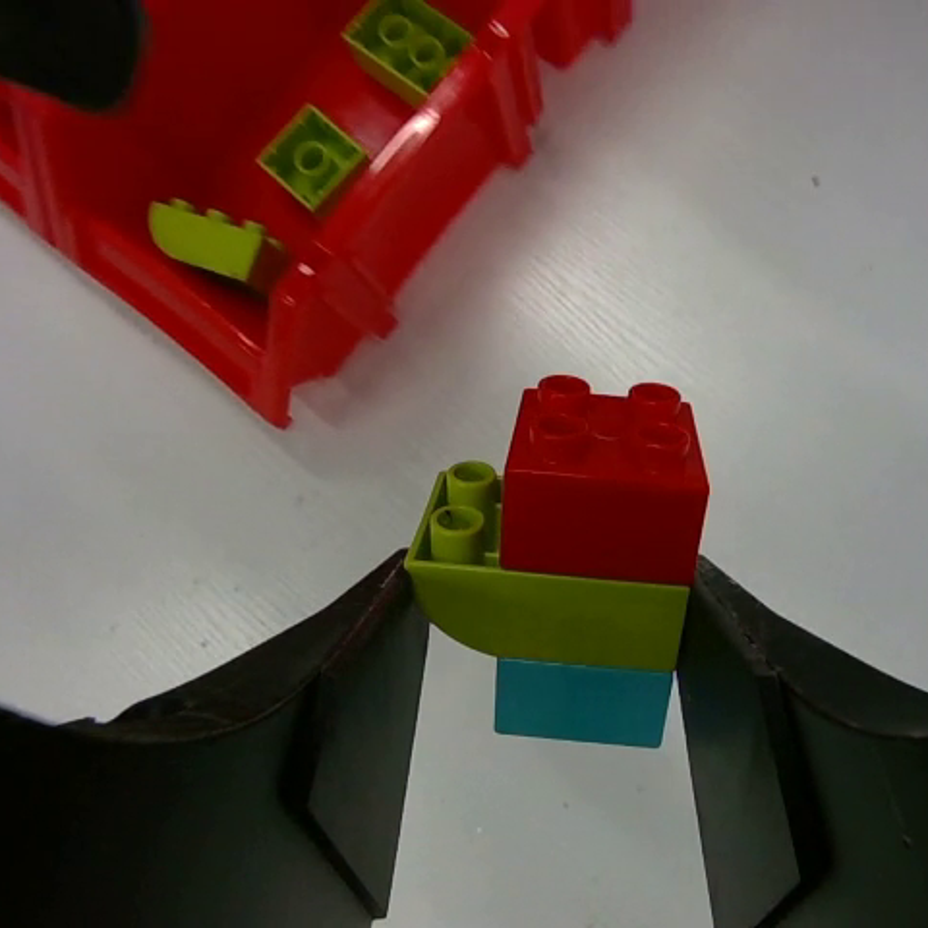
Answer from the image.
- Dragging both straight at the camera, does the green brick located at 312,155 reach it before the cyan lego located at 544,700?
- No
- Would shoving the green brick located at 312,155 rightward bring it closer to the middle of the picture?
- Yes
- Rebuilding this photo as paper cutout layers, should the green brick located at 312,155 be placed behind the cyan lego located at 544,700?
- Yes
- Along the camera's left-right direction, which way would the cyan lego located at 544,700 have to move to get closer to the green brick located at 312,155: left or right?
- Left
